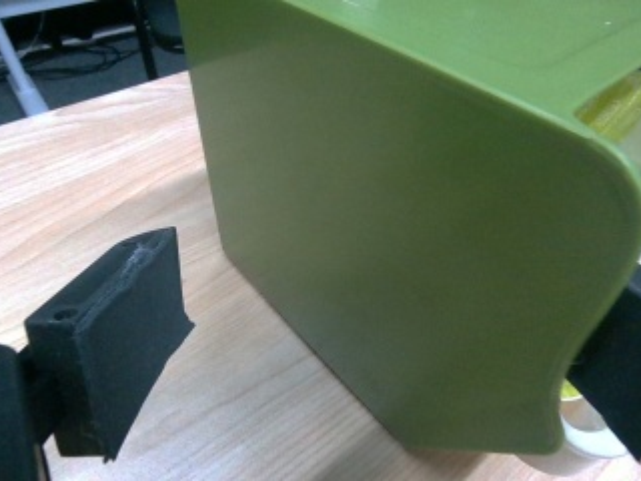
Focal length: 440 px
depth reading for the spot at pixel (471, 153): 7.3 cm
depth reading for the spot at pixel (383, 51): 7.8 cm
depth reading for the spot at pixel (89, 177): 25.0 cm
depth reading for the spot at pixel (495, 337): 8.9 cm
